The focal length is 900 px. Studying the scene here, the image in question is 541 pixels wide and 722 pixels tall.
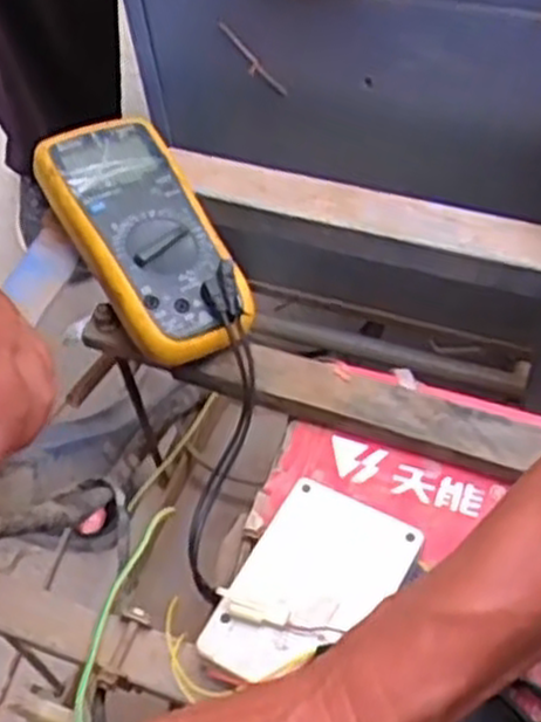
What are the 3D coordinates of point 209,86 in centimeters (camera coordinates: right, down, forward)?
(-4.5, -20.4, 66.5)

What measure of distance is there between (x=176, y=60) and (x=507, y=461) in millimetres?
372

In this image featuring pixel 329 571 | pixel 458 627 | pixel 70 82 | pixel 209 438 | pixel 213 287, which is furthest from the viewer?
pixel 70 82

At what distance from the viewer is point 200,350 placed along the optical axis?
55.7 centimetres

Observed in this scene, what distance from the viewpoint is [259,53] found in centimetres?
62.2

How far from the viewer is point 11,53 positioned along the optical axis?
0.989 metres

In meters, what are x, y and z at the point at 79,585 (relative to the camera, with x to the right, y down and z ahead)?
(-0.199, 0.234, 0.950)

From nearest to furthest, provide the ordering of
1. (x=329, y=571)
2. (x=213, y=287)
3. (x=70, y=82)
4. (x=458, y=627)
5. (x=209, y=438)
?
1. (x=458, y=627)
2. (x=329, y=571)
3. (x=213, y=287)
4. (x=209, y=438)
5. (x=70, y=82)

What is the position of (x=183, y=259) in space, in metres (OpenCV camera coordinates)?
(-0.055, -0.064, 0.570)

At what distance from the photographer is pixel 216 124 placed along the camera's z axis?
69.8 cm

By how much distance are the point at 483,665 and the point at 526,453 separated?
231 millimetres

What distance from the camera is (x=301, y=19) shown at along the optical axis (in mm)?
585

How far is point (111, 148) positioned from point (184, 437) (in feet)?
0.851

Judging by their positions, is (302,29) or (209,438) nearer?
(302,29)

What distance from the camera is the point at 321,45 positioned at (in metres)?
0.599

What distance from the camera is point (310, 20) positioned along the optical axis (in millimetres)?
583

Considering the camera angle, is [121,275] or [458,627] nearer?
[458,627]

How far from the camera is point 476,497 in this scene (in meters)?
0.535

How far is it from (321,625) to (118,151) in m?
0.331

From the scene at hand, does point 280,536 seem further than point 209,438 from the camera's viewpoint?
No

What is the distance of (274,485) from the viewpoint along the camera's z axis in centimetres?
54.8

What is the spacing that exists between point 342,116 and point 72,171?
0.666 ft

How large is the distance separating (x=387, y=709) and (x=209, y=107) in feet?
1.606
